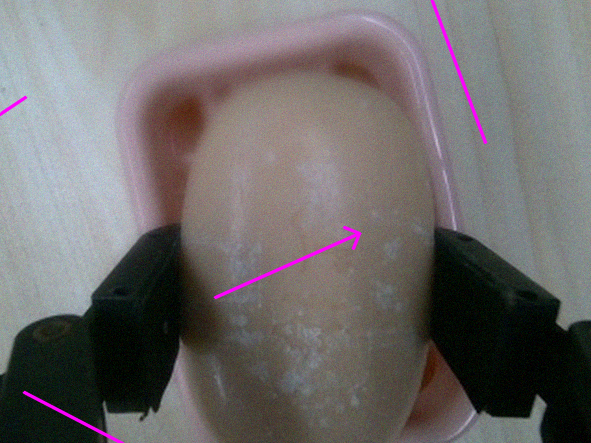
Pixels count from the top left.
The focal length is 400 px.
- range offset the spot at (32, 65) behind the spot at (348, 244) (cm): 5.4
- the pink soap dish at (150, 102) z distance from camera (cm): 10.2
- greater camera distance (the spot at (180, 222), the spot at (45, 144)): spot at (45, 144)
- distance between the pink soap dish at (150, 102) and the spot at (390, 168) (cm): 6.4
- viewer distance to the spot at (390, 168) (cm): 7.8
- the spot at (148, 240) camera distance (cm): 8.1
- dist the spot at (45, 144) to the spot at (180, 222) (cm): 6.4
